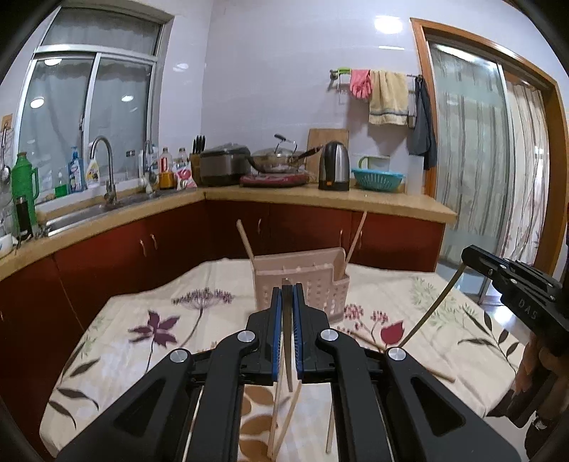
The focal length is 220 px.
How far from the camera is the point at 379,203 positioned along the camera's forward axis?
0.726 meters

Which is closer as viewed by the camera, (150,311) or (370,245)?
(150,311)

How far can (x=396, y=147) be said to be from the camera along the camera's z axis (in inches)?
43.13

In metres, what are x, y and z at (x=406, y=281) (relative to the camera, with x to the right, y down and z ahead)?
(0.357, 0.128, 0.566)

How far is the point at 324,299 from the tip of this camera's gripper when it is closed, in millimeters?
287

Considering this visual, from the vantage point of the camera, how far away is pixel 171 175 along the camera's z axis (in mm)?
1169

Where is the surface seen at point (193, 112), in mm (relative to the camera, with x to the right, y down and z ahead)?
(-754, -1027, 1439)

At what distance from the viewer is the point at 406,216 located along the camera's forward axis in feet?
2.286

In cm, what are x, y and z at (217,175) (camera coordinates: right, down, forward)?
(-37.3, -34.7, 111.7)

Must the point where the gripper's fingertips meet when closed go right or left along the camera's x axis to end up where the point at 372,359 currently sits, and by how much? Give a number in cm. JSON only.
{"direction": "right", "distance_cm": 3.2}

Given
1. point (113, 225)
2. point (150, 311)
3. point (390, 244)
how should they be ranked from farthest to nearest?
1. point (390, 244)
2. point (113, 225)
3. point (150, 311)

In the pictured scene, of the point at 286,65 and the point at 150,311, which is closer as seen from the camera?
the point at 150,311

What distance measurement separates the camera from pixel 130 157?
3.639 feet

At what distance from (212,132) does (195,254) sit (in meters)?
1.073

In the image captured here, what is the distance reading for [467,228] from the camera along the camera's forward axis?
1.232 metres

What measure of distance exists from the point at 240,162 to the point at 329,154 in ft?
1.731

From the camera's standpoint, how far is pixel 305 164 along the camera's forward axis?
1299mm

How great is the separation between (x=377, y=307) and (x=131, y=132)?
5.760 ft

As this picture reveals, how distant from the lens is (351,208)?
77.0 centimetres

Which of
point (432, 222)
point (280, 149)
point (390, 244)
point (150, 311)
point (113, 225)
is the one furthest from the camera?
point (280, 149)

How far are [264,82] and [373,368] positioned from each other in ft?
5.502

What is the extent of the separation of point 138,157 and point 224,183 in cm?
66.4

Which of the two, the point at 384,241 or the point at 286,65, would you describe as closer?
the point at 384,241

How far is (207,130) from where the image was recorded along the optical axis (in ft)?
5.068

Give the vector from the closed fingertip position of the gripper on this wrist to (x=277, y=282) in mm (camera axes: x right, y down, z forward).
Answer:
(-13, 37, 222)

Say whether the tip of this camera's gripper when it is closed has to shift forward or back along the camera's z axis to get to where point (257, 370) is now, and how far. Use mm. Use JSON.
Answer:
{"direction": "back", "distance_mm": 67}

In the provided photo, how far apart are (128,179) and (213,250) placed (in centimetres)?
81.4
